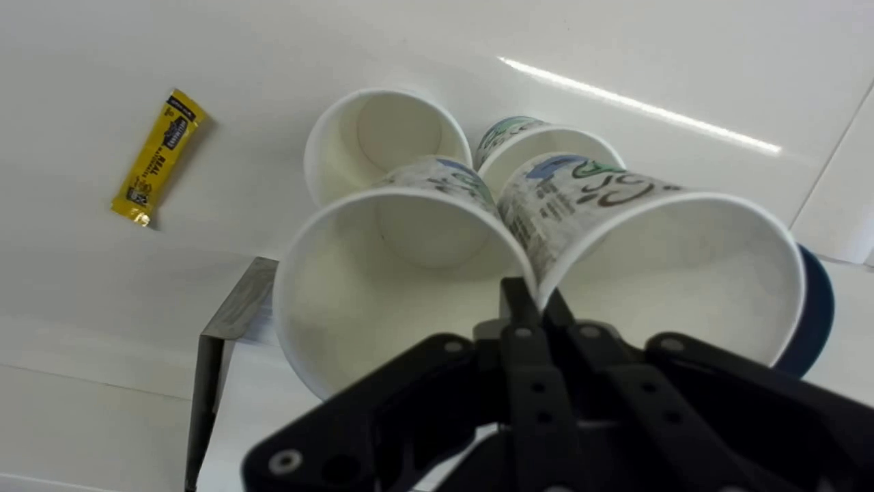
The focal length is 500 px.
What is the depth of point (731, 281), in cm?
18.5
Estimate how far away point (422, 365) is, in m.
0.11
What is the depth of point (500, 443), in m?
0.09
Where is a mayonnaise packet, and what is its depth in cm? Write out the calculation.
Location: (180, 117)
Edges: (142, 148), (173, 165)
Size in the image = √((173 − 142)² + (165 − 148)²) = 35 px
Real size ≈ 2.5 cm
Distance = focal length × real size ÷ size in the image = 500 × 2.5 ÷ 35 = 35.7 cm
